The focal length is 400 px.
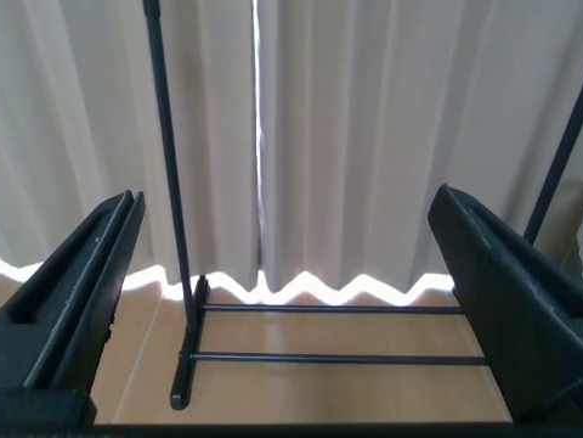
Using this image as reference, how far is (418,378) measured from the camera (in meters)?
0.948

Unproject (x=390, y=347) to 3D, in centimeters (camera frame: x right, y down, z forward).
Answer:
(24.5, 32.1, 102.1)

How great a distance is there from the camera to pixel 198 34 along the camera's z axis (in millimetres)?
845

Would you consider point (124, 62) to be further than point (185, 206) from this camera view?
No

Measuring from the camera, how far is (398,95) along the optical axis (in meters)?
0.896

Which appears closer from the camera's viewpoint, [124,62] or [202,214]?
[124,62]

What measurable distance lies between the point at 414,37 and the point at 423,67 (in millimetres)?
63

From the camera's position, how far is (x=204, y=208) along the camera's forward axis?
42.11 inches

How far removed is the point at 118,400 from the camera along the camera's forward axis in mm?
864

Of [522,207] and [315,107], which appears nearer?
[315,107]

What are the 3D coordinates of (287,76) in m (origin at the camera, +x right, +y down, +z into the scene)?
(-0.011, -0.309, 0.863)

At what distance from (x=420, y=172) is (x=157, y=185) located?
647mm

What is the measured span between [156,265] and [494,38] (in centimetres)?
102.1

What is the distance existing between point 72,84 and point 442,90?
80.8 cm

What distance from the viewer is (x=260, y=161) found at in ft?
3.102

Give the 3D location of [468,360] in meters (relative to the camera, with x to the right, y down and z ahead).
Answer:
(0.418, 0.338, 0.985)

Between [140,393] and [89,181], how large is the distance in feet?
1.798

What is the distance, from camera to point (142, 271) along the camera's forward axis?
1180mm

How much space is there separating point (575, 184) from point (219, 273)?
3.062 ft

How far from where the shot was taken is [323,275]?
1.156 meters

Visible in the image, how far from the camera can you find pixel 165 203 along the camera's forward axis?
101.7cm
